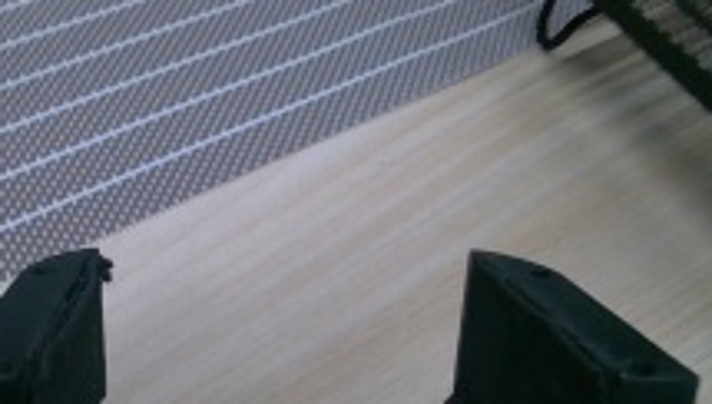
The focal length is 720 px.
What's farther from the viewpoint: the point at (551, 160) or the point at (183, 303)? the point at (551, 160)
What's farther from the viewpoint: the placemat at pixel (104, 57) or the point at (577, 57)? the point at (577, 57)
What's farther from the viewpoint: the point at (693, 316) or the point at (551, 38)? the point at (551, 38)
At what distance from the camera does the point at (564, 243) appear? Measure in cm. 18.5 centimetres
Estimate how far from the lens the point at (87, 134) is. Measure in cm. 16.8 centimetres
